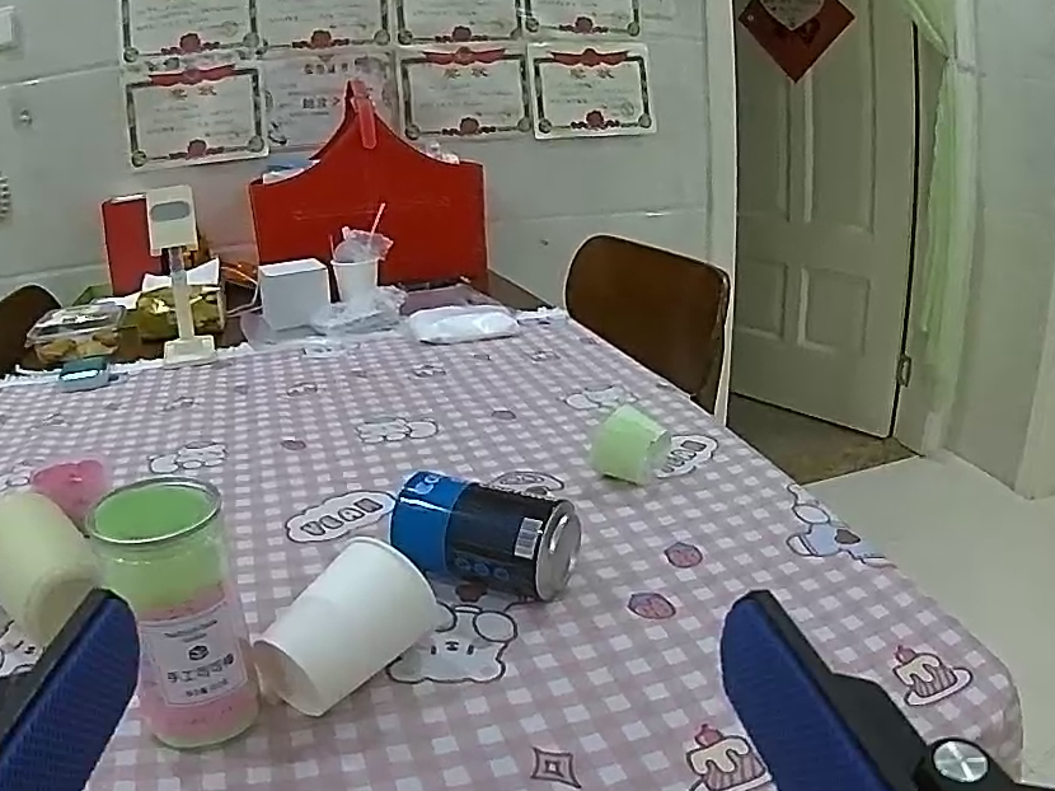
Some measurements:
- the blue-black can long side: 12.0 centimetres
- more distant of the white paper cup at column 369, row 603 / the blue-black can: the blue-black can
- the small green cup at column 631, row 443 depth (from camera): 60.5 centimetres
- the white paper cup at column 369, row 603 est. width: 5.8 centimetres
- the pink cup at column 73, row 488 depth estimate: 53.2 centimetres
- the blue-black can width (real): 5.7 centimetres
